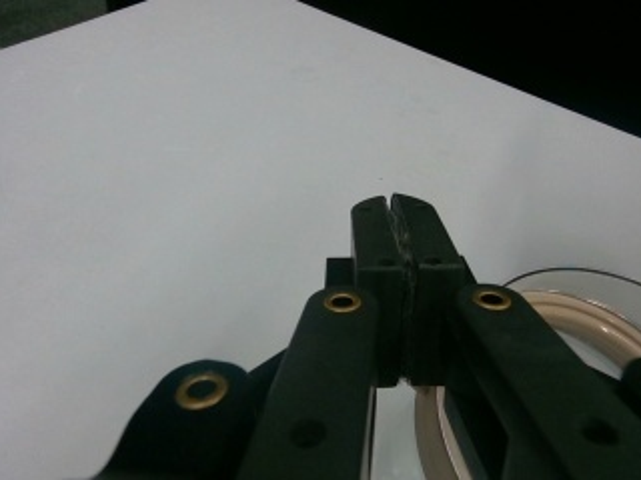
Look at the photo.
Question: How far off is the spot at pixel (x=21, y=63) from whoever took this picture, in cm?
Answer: Roughly 32.5 cm from the viewpoint.

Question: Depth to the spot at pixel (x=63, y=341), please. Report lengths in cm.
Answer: About 19.5 cm from the camera.

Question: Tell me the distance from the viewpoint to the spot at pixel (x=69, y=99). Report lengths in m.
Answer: Depth: 0.306 m.

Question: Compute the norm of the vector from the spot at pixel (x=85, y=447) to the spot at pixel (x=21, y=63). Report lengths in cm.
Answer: Estimated: 28.4 cm.

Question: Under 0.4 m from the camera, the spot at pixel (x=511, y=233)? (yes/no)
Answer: Yes.

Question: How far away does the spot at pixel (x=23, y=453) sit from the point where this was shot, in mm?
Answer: Estimated at 166 mm.

